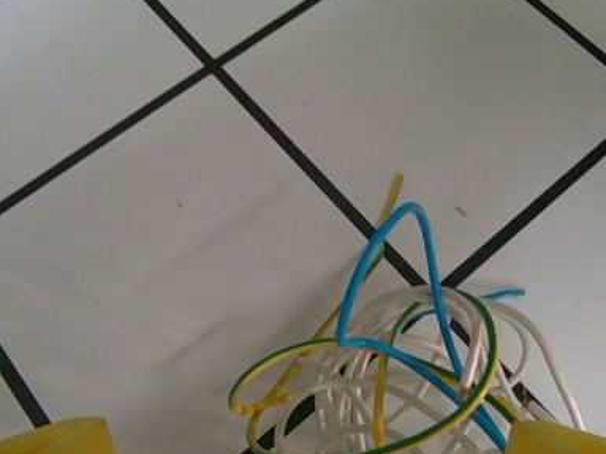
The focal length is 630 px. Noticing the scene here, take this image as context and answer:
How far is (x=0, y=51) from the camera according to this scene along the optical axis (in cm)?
20.2

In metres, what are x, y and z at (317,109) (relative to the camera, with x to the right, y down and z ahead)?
(0.004, -0.036, 0.194)

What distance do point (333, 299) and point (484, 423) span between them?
0.050 m

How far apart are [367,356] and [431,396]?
0.020 meters

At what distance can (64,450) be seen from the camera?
0.079m

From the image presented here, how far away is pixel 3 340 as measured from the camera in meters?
0.167

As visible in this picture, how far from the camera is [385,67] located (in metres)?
0.201

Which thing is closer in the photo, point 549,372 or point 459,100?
point 549,372

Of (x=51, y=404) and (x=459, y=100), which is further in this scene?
(x=459, y=100)

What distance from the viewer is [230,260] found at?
0.578 ft

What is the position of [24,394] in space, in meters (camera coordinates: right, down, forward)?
(-0.072, 0.044, 0.162)

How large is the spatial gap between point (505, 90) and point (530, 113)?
0.035ft

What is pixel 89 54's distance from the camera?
0.661ft

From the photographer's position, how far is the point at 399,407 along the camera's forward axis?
0.161 meters

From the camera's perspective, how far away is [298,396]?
15.9cm

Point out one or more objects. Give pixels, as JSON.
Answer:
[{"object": "cables", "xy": [385, 397]}]

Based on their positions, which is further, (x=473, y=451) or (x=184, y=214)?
(x=184, y=214)

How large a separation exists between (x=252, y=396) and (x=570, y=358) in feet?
0.279
